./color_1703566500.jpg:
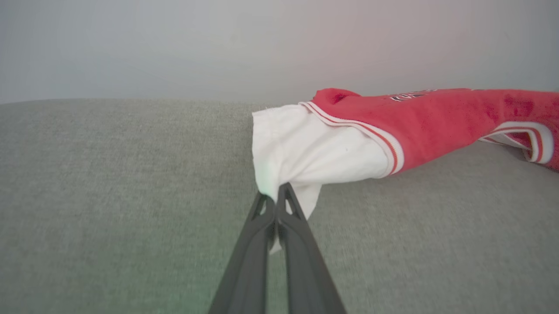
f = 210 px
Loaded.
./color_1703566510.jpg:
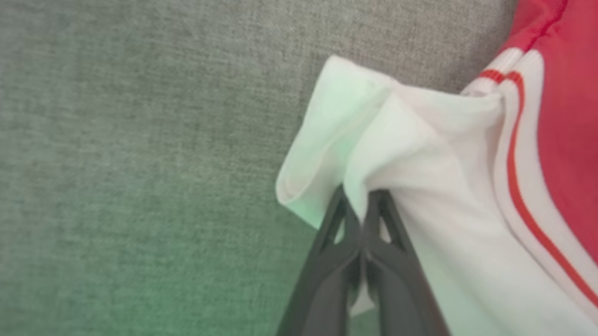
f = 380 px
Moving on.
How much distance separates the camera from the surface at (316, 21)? 3.9 in
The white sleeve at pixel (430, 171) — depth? 3.6 in
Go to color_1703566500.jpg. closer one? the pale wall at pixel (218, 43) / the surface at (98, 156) the surface at (98, 156)
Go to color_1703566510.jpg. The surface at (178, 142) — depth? 3.9 in
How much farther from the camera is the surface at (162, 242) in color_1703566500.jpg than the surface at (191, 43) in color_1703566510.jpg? 1.5 in
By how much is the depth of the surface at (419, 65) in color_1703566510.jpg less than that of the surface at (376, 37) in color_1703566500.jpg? 6.3 in
